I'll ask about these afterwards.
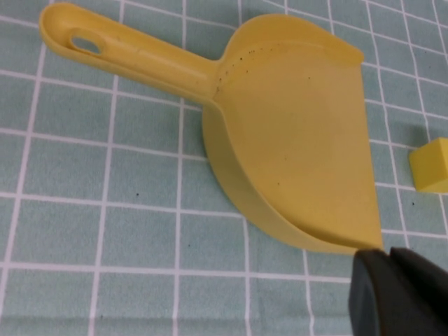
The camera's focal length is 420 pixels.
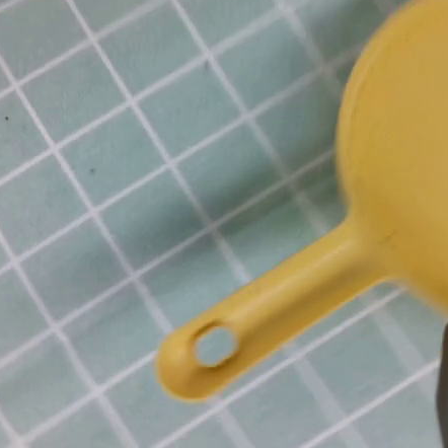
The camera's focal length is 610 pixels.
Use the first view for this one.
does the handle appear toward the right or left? left
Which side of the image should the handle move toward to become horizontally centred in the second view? left
